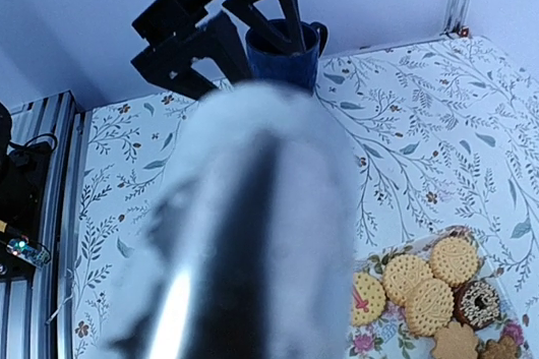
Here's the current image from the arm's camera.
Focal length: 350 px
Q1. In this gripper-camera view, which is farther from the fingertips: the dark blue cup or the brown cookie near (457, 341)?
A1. The dark blue cup

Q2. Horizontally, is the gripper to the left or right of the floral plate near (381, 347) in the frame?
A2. Left

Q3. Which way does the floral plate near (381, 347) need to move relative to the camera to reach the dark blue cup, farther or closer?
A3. Farther

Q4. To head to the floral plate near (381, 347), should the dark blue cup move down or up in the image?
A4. Down

